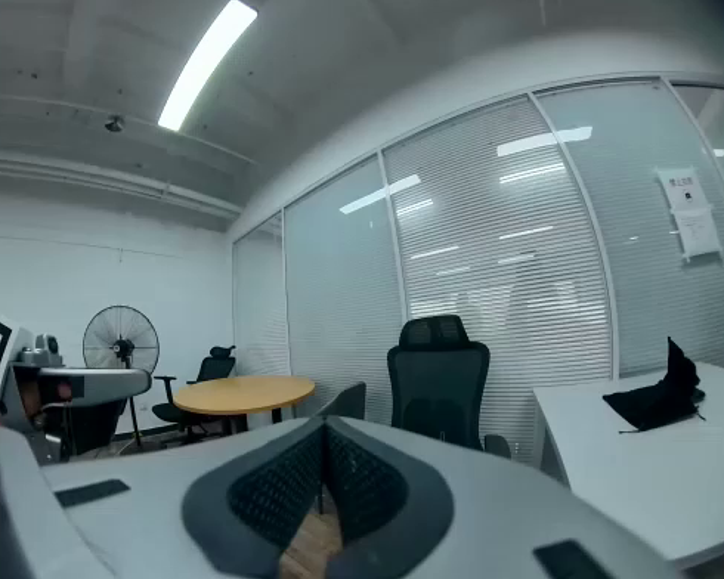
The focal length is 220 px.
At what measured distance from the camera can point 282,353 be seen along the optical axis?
1916 mm

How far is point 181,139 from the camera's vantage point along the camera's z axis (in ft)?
6.143

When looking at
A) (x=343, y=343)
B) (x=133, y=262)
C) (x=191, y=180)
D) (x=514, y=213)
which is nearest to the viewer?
(x=514, y=213)

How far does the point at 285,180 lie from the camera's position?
6.927ft

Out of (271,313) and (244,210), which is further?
(244,210)

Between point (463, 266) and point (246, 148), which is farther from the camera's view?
point (246, 148)

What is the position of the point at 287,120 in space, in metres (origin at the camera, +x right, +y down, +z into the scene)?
(-0.818, -2.060, 2.248)

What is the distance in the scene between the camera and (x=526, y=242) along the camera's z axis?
3.444ft

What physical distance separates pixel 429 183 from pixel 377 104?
37.12 inches

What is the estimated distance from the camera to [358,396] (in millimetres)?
1205

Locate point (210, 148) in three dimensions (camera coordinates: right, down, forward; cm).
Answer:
(-182.7, -183.7, 217.2)

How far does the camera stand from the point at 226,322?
253.6cm

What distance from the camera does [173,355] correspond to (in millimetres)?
1934

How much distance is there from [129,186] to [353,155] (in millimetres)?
2408

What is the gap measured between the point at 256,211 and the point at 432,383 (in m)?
2.472

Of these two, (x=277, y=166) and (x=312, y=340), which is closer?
(x=312, y=340)

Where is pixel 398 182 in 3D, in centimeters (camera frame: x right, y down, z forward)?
(26.0, -72.8, 147.1)

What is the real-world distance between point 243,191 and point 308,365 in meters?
2.445

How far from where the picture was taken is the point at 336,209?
1.745 metres

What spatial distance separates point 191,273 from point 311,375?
2.032 meters

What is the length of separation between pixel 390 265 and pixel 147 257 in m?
2.703

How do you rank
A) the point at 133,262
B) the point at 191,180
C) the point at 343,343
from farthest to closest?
the point at 191,180, the point at 133,262, the point at 343,343

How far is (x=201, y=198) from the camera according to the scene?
2.166m
